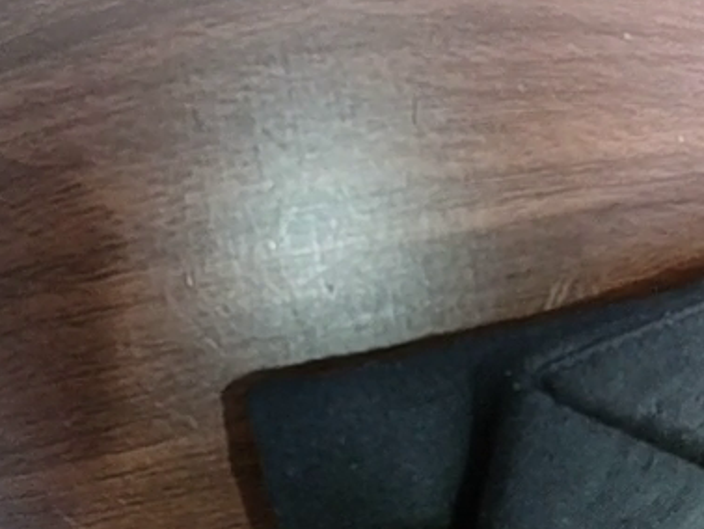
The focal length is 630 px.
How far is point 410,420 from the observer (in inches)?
4.03

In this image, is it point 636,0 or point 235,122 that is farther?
point 636,0

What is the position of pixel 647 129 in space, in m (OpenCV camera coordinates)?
(0.070, -0.033, 0.135)

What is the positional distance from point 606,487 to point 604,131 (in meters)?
0.079

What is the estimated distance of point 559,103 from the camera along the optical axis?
0.128m

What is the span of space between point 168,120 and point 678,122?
0.387 feet

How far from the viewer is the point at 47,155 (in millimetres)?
101

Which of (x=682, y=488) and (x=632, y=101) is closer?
(x=682, y=488)

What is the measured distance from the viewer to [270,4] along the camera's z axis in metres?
0.111

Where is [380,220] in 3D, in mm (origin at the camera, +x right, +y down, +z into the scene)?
(5, -8, 118)

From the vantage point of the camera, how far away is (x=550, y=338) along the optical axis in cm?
10.6

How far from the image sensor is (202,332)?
109mm

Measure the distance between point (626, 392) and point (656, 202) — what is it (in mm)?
58

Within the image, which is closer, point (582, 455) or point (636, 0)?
point (582, 455)

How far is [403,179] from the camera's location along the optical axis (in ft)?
0.390

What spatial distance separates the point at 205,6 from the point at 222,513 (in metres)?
0.093

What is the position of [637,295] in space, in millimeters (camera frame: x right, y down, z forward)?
(66, 7, 135)

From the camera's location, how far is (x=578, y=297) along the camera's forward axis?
0.130 meters

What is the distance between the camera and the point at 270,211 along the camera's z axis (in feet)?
0.368

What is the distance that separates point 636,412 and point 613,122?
0.225 feet

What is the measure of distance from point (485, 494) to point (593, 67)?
9.6 centimetres
